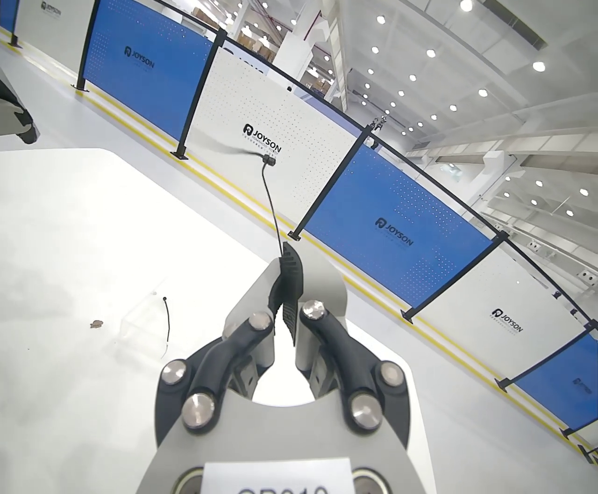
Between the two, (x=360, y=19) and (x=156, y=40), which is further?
(x=360, y=19)

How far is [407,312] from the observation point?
2.145 meters

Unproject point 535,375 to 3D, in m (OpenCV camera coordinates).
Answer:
(2.418, 1.318, 2.104)

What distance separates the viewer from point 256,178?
1925 millimetres

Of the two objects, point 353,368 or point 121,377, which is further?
point 121,377

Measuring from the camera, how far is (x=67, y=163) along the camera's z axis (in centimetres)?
44.9

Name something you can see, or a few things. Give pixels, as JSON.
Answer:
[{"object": "short black tie", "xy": [168, 321]}]

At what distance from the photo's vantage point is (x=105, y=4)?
141.6 centimetres

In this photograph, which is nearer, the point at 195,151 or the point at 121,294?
the point at 121,294

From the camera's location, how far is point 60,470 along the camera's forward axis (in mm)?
167

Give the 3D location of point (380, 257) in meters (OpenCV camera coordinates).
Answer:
(0.759, 0.134, 2.002)

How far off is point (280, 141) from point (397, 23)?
4.758 m

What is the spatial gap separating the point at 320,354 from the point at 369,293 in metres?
2.194

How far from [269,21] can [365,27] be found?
2111 mm

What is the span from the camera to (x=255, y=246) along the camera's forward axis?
1665mm

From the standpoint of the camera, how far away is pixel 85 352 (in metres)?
0.245

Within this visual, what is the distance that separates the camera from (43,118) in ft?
4.736

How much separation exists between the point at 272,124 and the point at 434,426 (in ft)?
7.687
